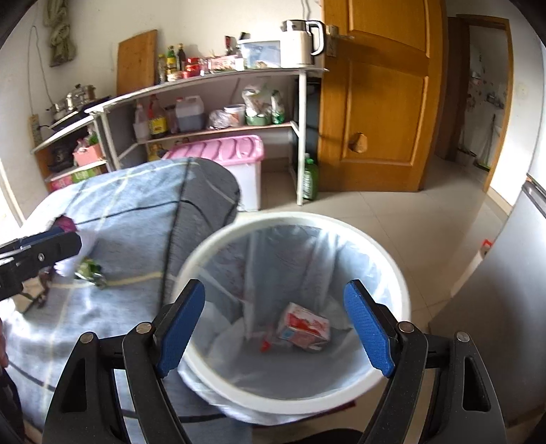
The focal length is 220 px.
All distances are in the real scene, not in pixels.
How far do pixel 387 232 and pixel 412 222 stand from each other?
0.759ft

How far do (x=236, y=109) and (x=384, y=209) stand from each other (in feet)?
3.390

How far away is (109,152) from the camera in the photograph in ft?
2.891

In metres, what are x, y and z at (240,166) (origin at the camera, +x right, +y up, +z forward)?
(-0.149, 0.252, 0.959)

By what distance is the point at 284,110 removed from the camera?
1.186 metres

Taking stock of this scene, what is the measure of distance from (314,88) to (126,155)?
119.0 centimetres

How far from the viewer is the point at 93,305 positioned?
0.577 feet

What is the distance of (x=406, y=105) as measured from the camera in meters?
0.947

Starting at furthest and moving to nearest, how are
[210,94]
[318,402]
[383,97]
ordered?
1. [210,94]
2. [383,97]
3. [318,402]

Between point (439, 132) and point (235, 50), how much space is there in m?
2.198

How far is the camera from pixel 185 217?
310 mm

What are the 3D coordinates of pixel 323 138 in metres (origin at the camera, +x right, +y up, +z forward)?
(0.271, 0.451, 1.105)

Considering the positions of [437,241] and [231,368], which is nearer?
[231,368]

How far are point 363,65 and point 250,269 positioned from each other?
1.116 metres

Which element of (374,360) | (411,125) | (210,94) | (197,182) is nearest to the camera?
(374,360)

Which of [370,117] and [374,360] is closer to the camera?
[374,360]

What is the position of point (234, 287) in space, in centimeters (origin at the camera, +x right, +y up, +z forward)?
(-5.5, -9.4, 30.2)

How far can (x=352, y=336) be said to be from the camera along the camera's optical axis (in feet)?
0.783

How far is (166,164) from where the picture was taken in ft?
1.490

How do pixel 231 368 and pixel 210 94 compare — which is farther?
pixel 210 94

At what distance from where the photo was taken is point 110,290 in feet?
0.640

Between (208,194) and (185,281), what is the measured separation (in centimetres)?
24.8

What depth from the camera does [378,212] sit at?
1139mm
